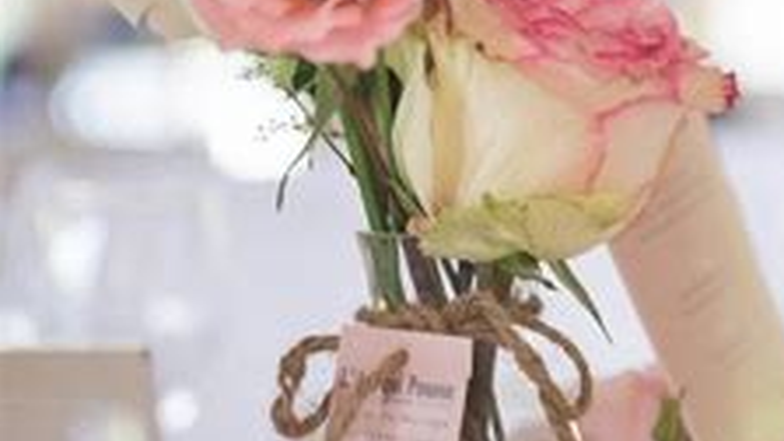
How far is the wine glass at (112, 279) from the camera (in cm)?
154.0
